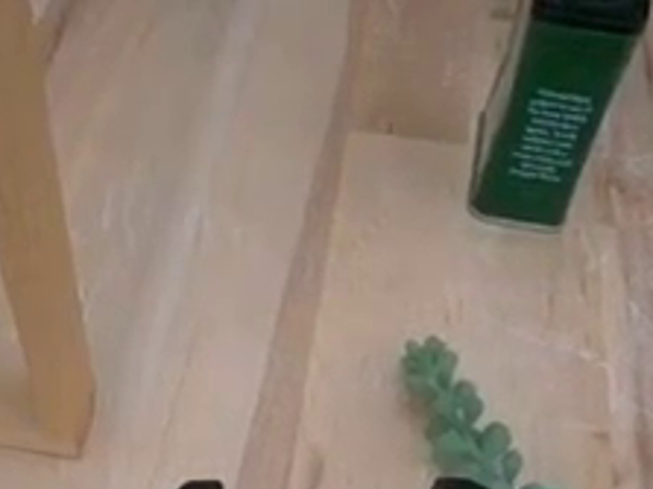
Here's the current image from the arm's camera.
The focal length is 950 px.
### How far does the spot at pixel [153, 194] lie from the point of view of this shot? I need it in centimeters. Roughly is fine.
33 cm

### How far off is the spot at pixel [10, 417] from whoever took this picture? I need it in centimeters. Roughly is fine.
26 cm

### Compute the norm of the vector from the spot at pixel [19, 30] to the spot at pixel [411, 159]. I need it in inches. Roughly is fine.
8 in

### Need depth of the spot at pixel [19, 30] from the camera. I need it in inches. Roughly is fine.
7 in

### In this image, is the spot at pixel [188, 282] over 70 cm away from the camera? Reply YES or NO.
NO

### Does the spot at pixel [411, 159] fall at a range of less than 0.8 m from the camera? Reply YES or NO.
YES

